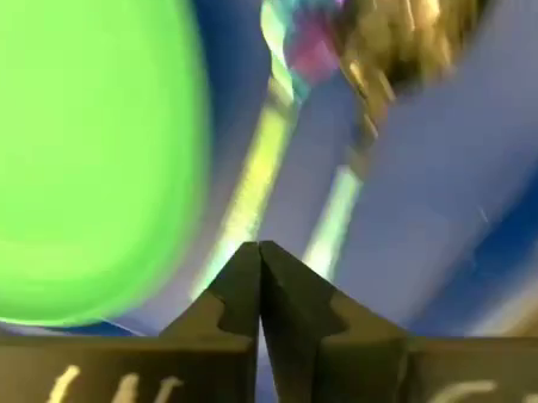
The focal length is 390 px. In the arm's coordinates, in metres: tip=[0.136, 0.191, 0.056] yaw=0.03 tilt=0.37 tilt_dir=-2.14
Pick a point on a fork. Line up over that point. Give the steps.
Fork: pixel (251, 188)
Spot straight below the gripper: (276, 148)
Offset right in the image ~ -0.009 m
Offset up in the image ~ -0.021 m
Image right, in the arm's axes = (cos(yaw), sin(yaw)) = (cos(0.03), sin(0.03)) = (1.000, 0.030)
Image up, in the arm's axes = (-sin(yaw), cos(yaw)) = (-0.030, 1.000)
Move = offset right * image right + offset up * image up = -0.009 * (1.000, 0.030) + (-0.021) * (-0.030, 1.000) = (-0.008, -0.021) m
Goal = tip + move = (0.136, 0.191) + (-0.008, -0.021) = (0.128, 0.170) m
Distance to move = sqrt((-0.008)**2 + (-0.021)**2) = 0.022 m
Already lined up (within 0.02 m)? 0.022 >= 0.02, so no
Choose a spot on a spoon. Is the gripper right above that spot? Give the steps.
Spoon: pixel (395, 33)
Spot straight below the gripper: (276, 148)
Offset right in the image ~ 0.033 m
Offset up in the image ~ 0.046 m
Image right, in the arm's axes = (cos(yaw), sin(yaw)) = (cos(0.03), sin(0.03)) = (1.000, 0.030)
Image up, in the arm's axes = (-sin(yaw), cos(yaw)) = (-0.030, 1.000)
Move = offset right * image right + offset up * image up = 0.033 * (1.000, 0.030) + 0.046 * (-0.030, 1.000) = (0.032, 0.047) m
Goal = tip + move = (0.136, 0.191) + (0.032, 0.047) = (0.168, 0.238) m
Distance to move = sqrt(0.032**2 + 0.047**2) = 0.057 m
Lined up (within 0.02 m)? 0.057 >= 0.02, so no
